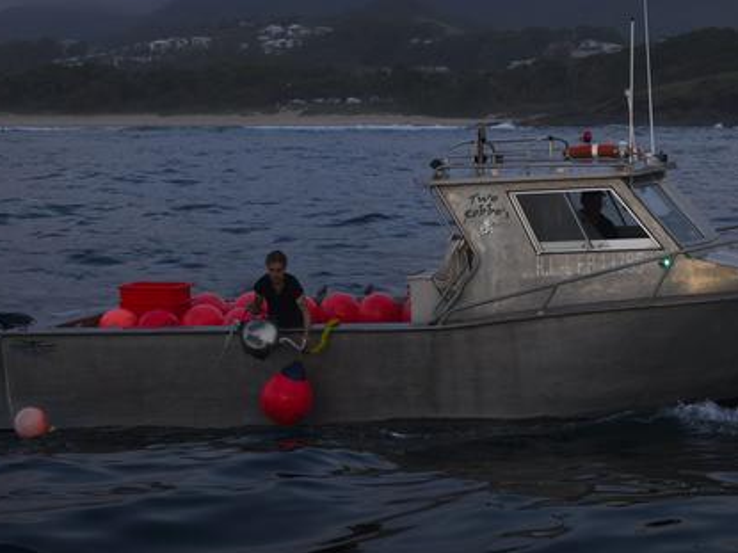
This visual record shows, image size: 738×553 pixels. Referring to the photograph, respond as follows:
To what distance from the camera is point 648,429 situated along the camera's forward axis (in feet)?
41.2

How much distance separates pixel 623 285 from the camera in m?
12.5

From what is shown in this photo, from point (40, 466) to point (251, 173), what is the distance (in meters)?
50.8

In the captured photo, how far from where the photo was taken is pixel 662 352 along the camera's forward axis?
12.4 m

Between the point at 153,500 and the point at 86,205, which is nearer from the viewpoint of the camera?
the point at 153,500

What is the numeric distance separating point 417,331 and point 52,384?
361 cm

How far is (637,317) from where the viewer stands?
12267 millimetres

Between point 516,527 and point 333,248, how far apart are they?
19.0 metres

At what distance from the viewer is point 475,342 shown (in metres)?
12.5

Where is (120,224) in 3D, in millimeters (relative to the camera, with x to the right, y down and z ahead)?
(-6613, -1379, 36196)

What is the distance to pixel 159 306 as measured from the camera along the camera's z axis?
45.2 feet

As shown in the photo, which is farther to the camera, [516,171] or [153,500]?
[516,171]

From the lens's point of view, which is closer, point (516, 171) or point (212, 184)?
point (516, 171)

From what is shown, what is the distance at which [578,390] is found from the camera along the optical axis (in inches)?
489

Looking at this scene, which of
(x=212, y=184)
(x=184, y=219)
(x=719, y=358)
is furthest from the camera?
(x=212, y=184)

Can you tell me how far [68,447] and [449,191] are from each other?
437 centimetres

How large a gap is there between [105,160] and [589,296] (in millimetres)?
65731

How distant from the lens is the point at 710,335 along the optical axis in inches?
486

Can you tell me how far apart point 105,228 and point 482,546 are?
26884mm

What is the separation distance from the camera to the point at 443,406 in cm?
1258

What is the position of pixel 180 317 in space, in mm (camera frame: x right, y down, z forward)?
(-1891, 408, 13696)

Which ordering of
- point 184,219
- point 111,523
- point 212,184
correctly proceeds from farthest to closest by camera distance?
1. point 212,184
2. point 184,219
3. point 111,523

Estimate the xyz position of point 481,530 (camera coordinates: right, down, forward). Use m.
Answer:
(0.83, 1.87, 10.03)
